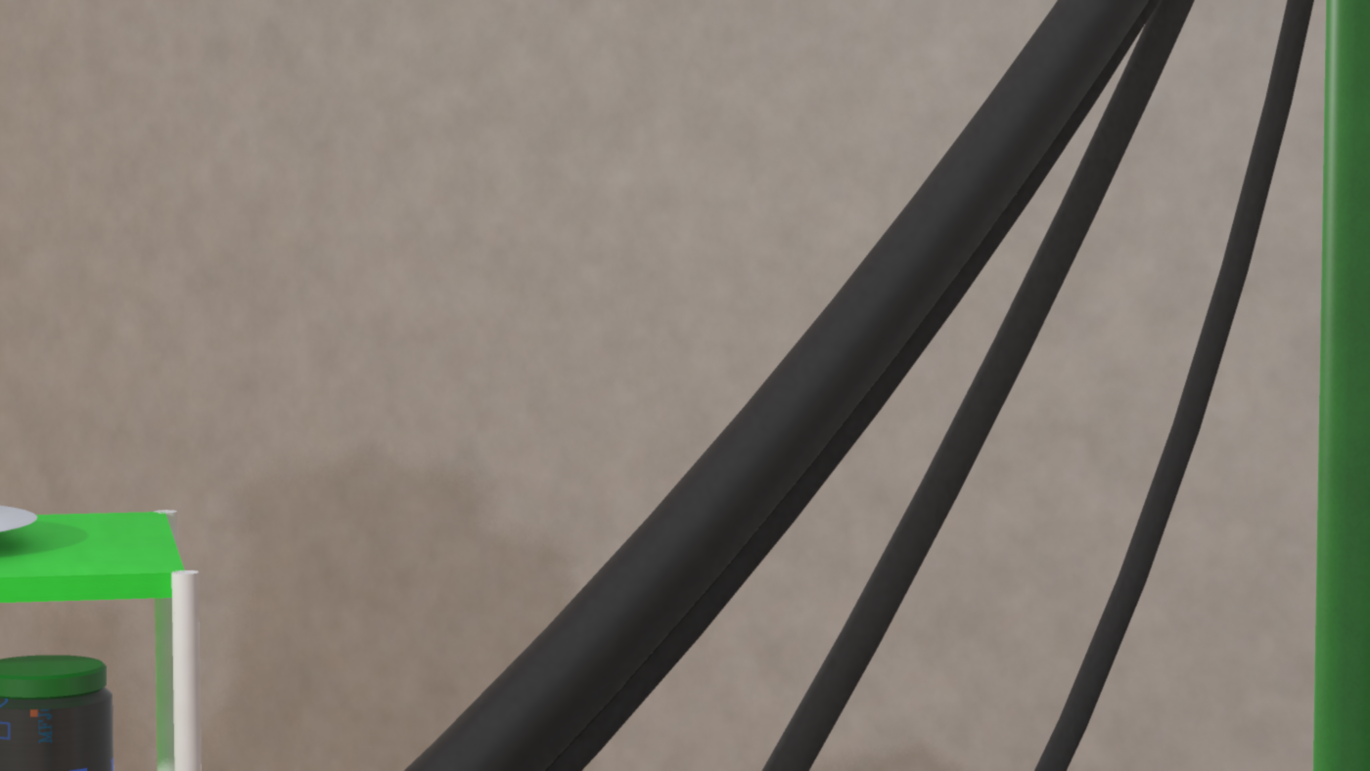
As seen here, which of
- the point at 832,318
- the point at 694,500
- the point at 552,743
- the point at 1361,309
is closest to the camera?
the point at 552,743

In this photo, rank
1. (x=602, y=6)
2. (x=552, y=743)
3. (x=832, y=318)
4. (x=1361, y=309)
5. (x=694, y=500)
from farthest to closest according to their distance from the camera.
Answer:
(x=602, y=6)
(x=1361, y=309)
(x=832, y=318)
(x=694, y=500)
(x=552, y=743)

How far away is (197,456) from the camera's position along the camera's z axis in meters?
4.17

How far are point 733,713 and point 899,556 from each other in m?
3.28

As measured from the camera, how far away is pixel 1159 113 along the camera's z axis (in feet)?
11.19

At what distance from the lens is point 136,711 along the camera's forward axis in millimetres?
4258

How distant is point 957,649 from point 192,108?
1.20 metres

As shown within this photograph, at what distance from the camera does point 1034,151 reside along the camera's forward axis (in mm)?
507

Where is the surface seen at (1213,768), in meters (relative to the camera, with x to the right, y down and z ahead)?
(0.532, 0.385, 3.433)

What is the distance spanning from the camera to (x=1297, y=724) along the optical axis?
11.084 ft

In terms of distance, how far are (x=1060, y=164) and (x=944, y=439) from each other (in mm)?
3003

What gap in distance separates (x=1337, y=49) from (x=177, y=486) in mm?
3646

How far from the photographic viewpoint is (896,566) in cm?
48.7

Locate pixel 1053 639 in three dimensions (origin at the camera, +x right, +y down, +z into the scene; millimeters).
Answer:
(380, 262, 3524)

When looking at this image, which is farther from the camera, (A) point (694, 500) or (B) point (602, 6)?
(B) point (602, 6)

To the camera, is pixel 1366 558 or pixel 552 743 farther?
pixel 1366 558

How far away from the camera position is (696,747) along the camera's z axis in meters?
3.79

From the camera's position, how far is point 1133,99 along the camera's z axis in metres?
0.54

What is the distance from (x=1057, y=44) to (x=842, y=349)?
7.8cm

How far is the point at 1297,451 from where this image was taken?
11.010 feet

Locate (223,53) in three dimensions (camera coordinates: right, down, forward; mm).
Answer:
(-553, -398, 4094)

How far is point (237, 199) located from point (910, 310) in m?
3.67

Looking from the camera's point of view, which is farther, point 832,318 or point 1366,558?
point 1366,558
